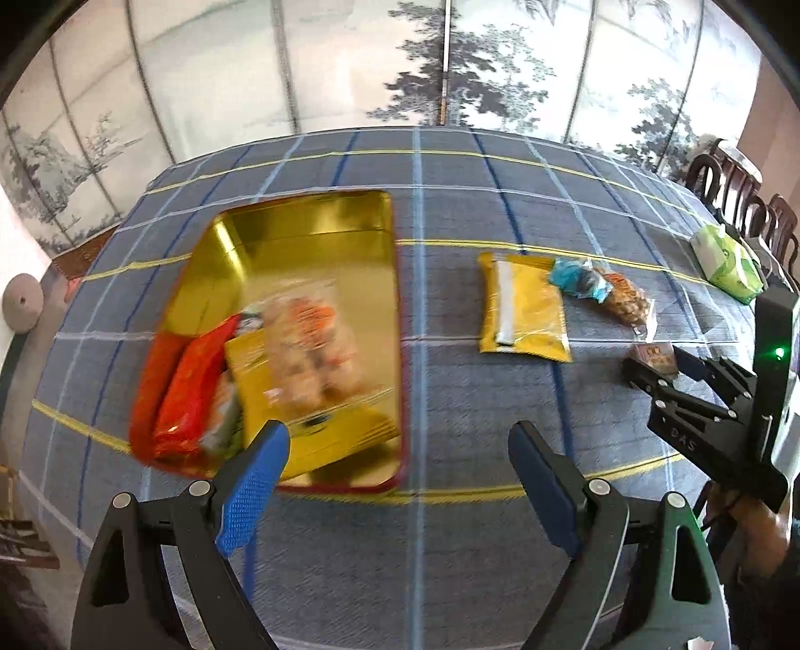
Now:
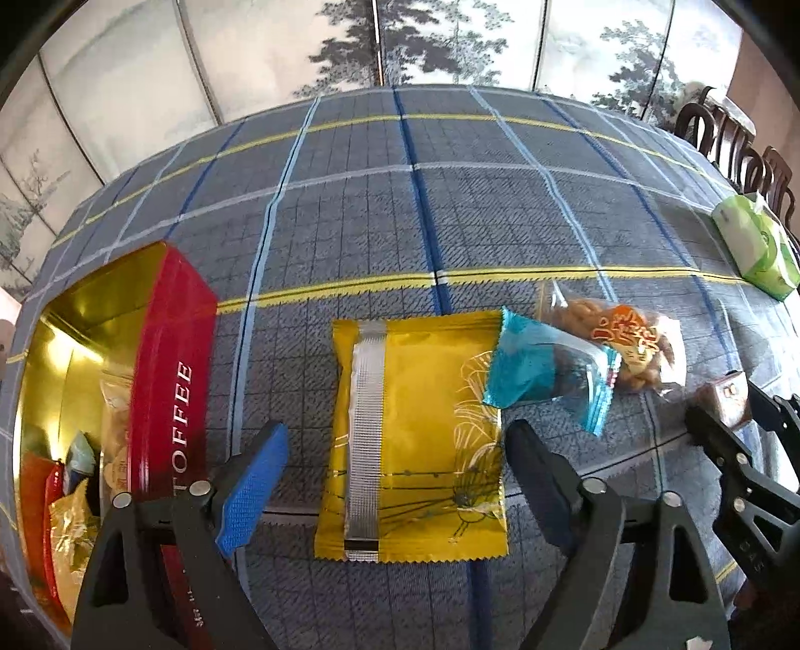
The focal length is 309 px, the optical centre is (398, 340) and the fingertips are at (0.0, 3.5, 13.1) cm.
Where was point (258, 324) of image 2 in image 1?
[428, 252]
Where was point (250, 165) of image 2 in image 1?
[383, 165]
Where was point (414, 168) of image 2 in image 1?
[500, 191]
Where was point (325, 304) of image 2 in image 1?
[466, 249]
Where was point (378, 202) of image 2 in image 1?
[483, 205]
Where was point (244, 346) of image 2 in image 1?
[421, 261]
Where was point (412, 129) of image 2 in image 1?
[493, 165]
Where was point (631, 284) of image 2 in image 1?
[622, 267]
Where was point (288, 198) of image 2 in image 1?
[425, 193]
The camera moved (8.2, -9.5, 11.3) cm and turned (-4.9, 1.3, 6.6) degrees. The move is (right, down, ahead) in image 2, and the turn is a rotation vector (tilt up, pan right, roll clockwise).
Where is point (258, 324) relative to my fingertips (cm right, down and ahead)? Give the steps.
In image 1: (428, 252)
Lens distortion: too large to triangulate
Depth: about 14.7 cm
Right of the camera: about -7.2 cm
Down from the camera: about -0.8 cm
From the fingertips = (right, down, depth) - fingertips = (-7.2, -0.8, 14.7) - (0.0, 3.5, 13.1) = (-7.2, -4.3, 1.6) cm
Between the fingers? no
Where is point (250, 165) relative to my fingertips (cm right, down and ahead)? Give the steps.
In image 1: (383, 165)
Lens distortion: too large to triangulate
Depth: about 22.6 cm
Right of the camera: about -13.6 cm
Down from the camera: about -16.0 cm
From the fingertips = (right, down, depth) - fingertips = (-13.6, -16.0, 22.6) - (0.0, 3.5, 13.1) = (-13.6, -19.5, 9.5) cm
Between the fingers? no
